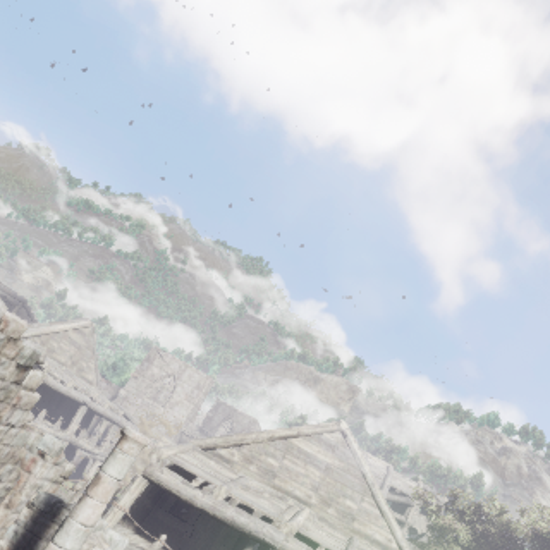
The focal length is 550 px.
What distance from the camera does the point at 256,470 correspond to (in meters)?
18.0

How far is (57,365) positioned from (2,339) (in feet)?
76.8

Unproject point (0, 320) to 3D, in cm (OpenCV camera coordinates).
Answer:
(-468, 96, 1055)

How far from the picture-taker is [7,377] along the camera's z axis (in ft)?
37.1

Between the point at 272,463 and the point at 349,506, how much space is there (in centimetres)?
298

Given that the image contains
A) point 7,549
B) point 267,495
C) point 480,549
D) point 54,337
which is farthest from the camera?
point 54,337

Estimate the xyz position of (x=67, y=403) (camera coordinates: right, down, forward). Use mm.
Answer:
(-12158, 8129, 34674)

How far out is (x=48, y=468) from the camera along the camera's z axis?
1363 cm

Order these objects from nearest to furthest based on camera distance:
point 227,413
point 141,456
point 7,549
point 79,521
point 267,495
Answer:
1. point 79,521
2. point 7,549
3. point 267,495
4. point 141,456
5. point 227,413

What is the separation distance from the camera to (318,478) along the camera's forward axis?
57.6 ft

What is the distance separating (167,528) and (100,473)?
731 centimetres

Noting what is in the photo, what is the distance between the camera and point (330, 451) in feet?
58.7

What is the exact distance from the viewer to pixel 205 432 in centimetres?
6921

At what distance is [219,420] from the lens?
71.4 metres

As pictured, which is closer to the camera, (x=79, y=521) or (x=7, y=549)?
(x=79, y=521)

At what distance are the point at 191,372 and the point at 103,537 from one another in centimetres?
3621

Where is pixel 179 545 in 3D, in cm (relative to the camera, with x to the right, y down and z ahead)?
(-295, 861, 1677)

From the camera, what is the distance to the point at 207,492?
15.5 metres

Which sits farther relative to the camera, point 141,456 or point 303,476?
point 141,456

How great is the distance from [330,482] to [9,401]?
397 inches

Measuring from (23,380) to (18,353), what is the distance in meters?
0.80

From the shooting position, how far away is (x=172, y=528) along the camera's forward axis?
17098mm

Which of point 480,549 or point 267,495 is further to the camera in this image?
point 480,549
